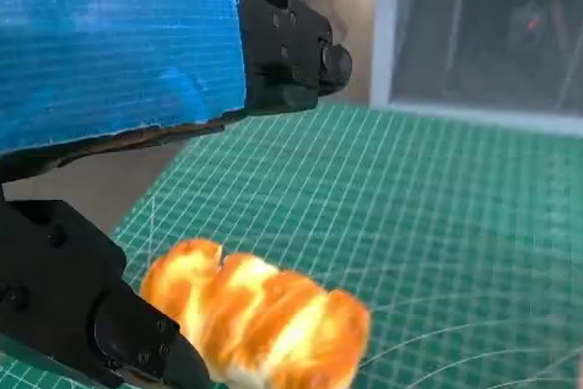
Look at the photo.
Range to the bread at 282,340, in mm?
Along the camera's viewing axis, the bread at 282,340 is 197 mm out.
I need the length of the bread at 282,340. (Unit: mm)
In the real world, the longest dimension of the bread at 282,340 is about 107 mm.
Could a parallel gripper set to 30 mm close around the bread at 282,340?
No.
